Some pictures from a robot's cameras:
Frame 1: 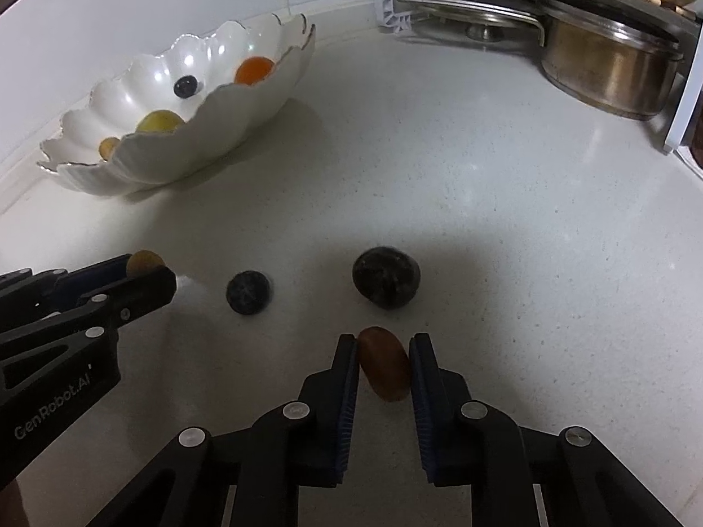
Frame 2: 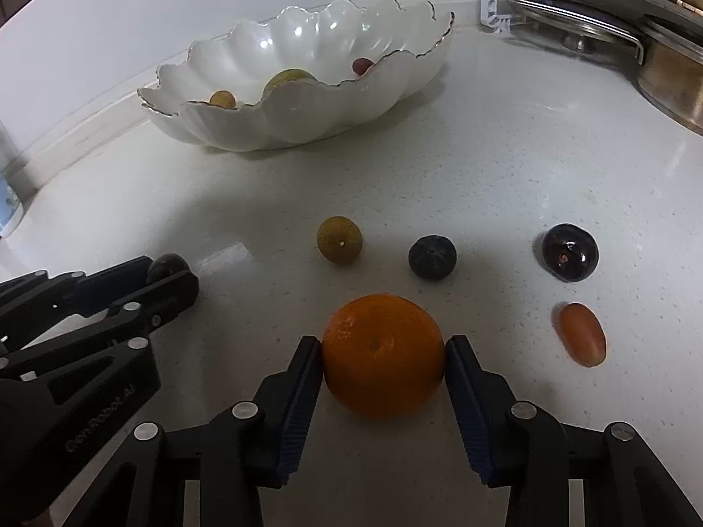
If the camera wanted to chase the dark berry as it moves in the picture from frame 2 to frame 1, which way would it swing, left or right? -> Left
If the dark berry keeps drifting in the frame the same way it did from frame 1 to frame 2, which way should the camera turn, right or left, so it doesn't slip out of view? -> Right
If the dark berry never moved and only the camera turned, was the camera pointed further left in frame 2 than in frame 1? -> Yes
